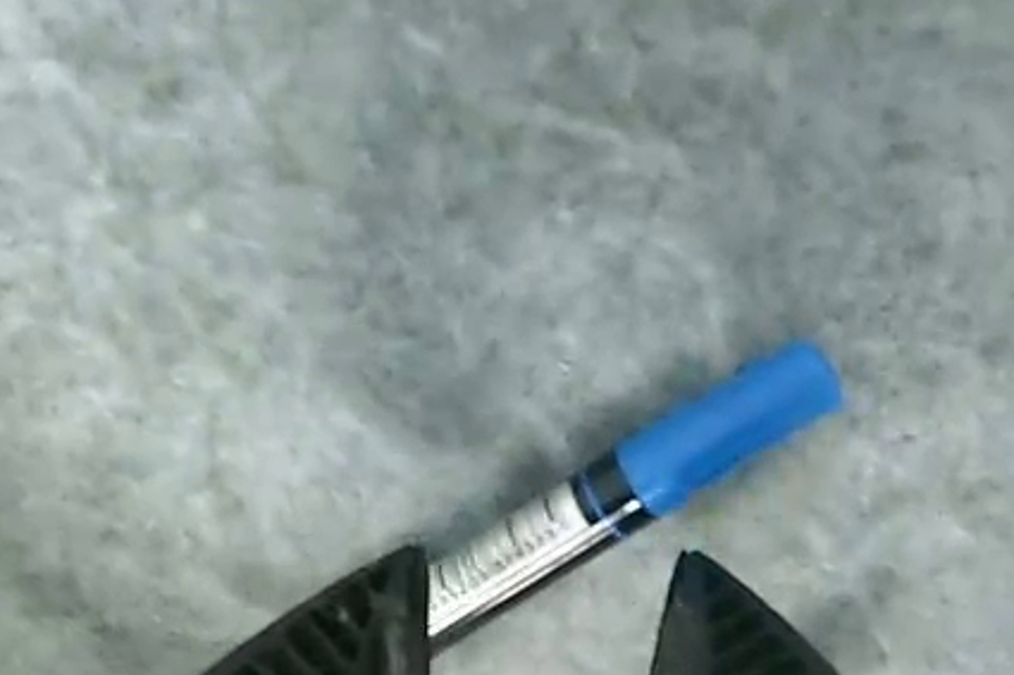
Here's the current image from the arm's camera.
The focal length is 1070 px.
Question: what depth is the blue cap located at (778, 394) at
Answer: 12.2 cm.

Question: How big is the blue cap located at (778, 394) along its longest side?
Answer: Best guess, 2.6 cm.

